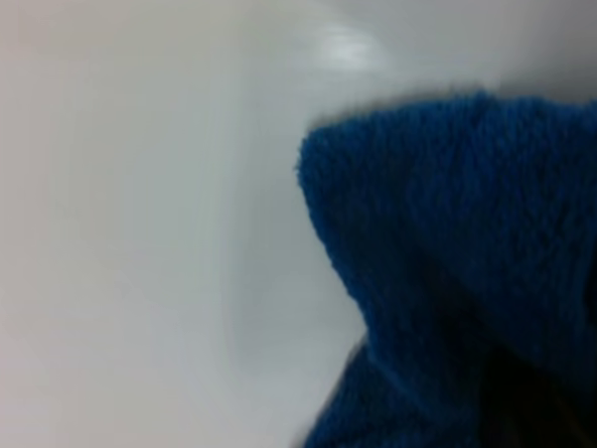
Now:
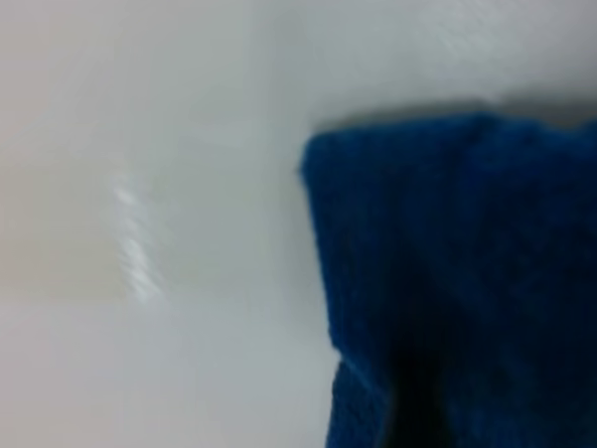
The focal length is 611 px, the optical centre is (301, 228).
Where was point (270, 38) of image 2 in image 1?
out of view
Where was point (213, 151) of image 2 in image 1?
out of view
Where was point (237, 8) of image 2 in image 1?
out of view
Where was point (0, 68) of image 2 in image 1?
out of view
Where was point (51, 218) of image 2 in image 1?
out of view
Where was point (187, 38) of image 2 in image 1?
out of view
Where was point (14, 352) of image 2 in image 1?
out of view
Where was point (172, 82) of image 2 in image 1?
out of view
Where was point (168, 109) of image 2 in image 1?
out of view
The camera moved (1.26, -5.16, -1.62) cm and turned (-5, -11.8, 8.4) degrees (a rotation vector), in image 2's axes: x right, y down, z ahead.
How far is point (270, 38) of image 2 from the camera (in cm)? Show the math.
Match in image 1: out of view, so can't triangulate
Estimated depth ≈ 11.0 cm
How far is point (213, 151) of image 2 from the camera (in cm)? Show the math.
Match in image 1: out of view, so can't triangulate
Estimated depth ≈ 12.2 cm
